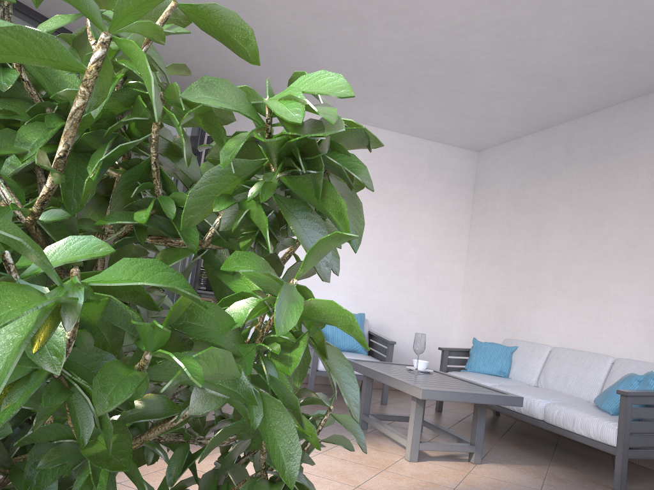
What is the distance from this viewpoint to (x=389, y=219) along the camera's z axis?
6404 millimetres

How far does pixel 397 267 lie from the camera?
21.0 feet

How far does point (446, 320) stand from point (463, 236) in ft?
3.34

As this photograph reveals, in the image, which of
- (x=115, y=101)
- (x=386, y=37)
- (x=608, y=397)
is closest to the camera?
(x=115, y=101)

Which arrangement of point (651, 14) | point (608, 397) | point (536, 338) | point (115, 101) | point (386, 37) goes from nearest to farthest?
point (115, 101) → point (651, 14) → point (608, 397) → point (386, 37) → point (536, 338)

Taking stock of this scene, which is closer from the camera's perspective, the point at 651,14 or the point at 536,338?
the point at 651,14

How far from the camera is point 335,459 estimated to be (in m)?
3.27

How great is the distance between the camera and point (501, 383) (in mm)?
4818

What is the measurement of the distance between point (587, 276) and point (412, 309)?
2057 millimetres

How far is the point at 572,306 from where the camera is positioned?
502 centimetres

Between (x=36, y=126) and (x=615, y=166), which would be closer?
(x=36, y=126)

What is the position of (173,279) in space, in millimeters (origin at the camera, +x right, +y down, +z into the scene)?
(-66, 15, 243)

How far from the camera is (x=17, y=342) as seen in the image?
7.1 inches

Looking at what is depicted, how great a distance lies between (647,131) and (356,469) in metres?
3.54

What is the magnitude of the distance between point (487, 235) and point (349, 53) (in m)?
2.82

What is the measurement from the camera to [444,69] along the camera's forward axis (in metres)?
4.65

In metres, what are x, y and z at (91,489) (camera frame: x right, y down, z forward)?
(-0.12, 0.12, 0.28)

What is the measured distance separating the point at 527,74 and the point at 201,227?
4.72 meters

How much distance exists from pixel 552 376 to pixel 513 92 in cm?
245

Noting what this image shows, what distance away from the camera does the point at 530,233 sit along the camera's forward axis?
5712 millimetres

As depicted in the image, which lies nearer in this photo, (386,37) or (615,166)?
(386,37)

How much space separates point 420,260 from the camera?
651cm

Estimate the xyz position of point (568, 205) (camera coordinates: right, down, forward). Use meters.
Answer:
(2.25, -0.37, 5.27)
